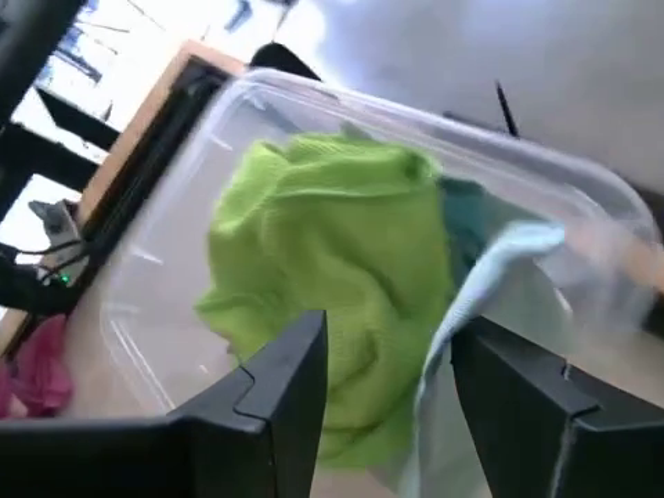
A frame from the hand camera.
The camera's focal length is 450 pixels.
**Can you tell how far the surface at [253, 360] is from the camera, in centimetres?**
7.7 centimetres.

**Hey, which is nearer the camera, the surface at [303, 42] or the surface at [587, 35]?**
The surface at [587, 35].

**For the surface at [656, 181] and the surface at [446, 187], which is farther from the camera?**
The surface at [656, 181].

